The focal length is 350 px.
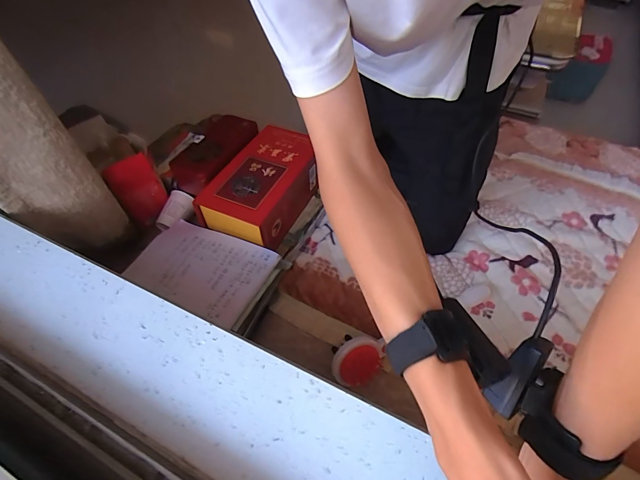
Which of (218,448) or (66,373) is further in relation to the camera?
(66,373)

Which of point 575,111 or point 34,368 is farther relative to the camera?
point 575,111

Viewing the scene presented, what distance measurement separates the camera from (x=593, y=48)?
1501mm

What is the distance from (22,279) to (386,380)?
0.577m

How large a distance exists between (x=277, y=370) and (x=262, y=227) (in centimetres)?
35.7

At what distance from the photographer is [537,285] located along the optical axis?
2.291 feet

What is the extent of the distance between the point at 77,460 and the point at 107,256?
476 mm

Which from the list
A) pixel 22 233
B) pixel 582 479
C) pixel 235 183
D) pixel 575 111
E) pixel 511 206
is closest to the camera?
pixel 582 479

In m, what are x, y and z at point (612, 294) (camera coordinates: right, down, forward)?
(0.163, 0.030, 0.193)

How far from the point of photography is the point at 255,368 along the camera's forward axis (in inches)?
14.64

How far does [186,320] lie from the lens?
0.407 m

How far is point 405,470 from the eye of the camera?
1.029 ft

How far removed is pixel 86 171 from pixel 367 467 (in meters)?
0.591

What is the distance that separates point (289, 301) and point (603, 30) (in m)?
2.400

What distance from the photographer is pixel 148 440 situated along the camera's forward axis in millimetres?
336

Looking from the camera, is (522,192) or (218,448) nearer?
(218,448)

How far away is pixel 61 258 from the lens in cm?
46.5

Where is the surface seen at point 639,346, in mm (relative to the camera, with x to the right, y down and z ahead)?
(163, 54, 176)

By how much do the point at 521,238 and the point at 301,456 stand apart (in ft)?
2.222

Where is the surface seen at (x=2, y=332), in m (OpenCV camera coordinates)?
(-0.372, 0.108, 0.406)

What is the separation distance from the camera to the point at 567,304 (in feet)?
2.218

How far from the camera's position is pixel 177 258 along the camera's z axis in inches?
27.39

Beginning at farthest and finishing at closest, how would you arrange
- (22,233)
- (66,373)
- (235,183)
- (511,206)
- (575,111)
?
(575,111)
(511,206)
(235,183)
(22,233)
(66,373)
